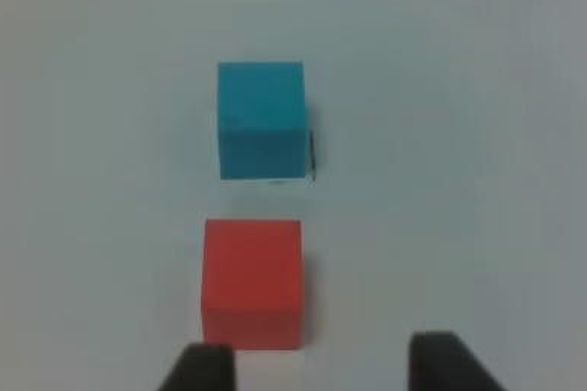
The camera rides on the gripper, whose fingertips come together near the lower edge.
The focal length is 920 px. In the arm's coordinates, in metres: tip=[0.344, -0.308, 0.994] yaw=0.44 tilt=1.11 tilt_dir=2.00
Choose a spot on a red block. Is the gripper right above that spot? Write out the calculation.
Red block: at (252, 301)
Spot straight below the gripper: below the image
Gap right in the image ≈ -0.004 m
Gap up in the image ≈ 0.135 m
Image right, in the arm's axes = (cos(yaw), sin(yaw)) = (cos(0.44), sin(0.44)) = (0.905, 0.426)
Image up, in the arm's axes = (-sin(yaw), cos(yaw)) = (-0.426, 0.905)
Move = gap right · image right + gap up · image up = -0.004 · (0.905, 0.426) + 0.135 · (-0.426, 0.905) = (-0.061, 0.120) m
Goal = tip + move = (0.344, -0.308) + (-0.061, 0.120) = (0.283, -0.188) m
Length of the move = √((-0.061)² + 0.120²) = 0.135 m
Lined up (within 0.02 m)? 0.135 ≥ 0.02, so no
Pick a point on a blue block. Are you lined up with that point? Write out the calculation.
Blue block: at (261, 104)
Spot straight below the gripper: below the image
Gap right in the image ≈ 0.000 m
Gap up in the image ≈ 0.235 m
Image right, in the arm's axes = (cos(yaw), sin(yaw)) = (cos(0.44), sin(0.44)) = (0.905, 0.426)
Image up, in the arm's axes = (-sin(yaw), cos(yaw)) = (-0.426, 0.905)
Move = gap right · image right + gap up · image up = 0.000 · (0.905, 0.426) + 0.235 · (-0.426, 0.905) = (-0.100, 0.213) m
Goal = tip + move = (0.344, -0.308) + (-0.100, 0.213) = (0.244, -0.095) m
Length of the move = √((-0.100)² + 0.213²) = 0.235 m
Lined up (within 0.02 m)? 0.235 ≥ 0.02, so no
